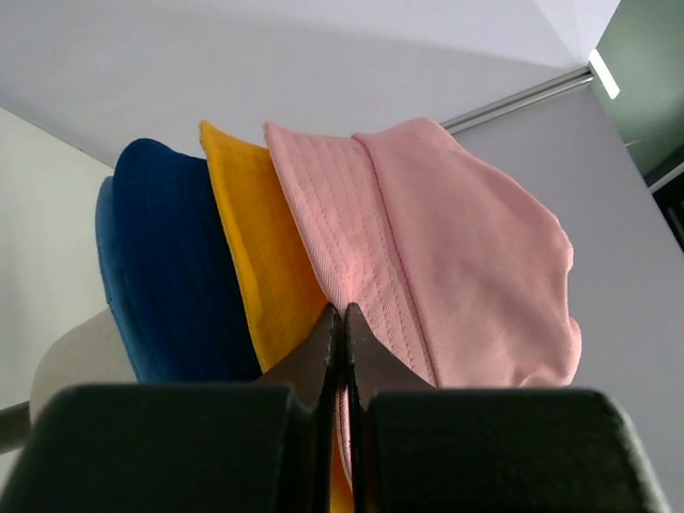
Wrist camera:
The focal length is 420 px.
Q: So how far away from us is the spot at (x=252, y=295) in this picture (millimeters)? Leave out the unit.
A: 136
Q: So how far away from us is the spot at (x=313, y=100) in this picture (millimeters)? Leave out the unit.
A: 738
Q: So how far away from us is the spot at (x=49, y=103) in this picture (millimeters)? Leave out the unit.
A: 566
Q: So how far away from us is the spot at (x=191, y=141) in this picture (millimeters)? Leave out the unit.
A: 737
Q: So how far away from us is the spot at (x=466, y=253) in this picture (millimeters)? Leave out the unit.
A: 185
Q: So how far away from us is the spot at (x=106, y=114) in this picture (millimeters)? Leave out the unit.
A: 618
